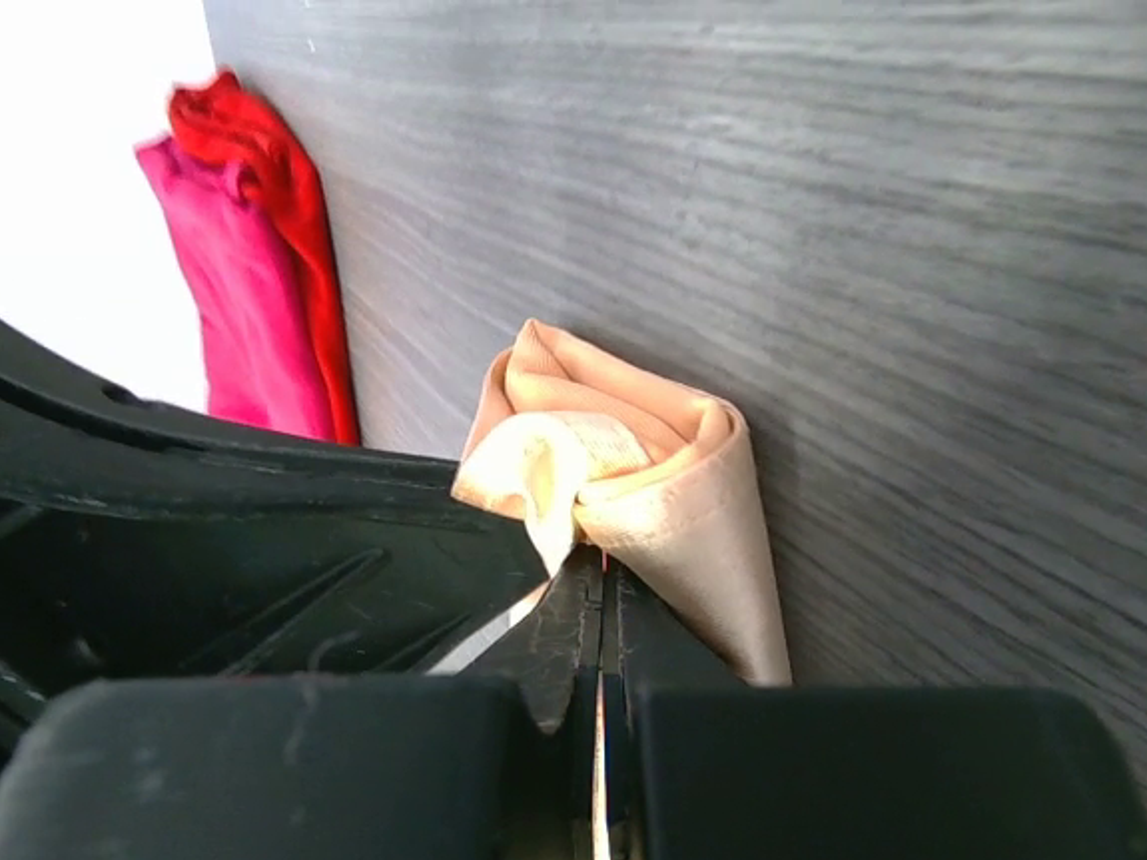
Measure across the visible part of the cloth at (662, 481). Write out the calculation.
Physical span ≈ 2.8 cm
Opposite edges: (621, 558), (710, 395)
Span in pixels = √((710 − 621)² + (558 − 395)²) = 186 px
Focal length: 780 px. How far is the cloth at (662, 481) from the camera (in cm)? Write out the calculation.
Distance from the camera = focal length × physical span / span in pixels = 780 × 2.8 / 186 = 11.7 cm
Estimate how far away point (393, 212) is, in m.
0.237
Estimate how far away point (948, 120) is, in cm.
7.9
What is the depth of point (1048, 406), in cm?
7.7
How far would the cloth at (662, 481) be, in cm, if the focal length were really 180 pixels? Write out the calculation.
Distance from the camera = focal length × physical span / span in pixels = 180 × 2.8 / 186 = 2.7 cm
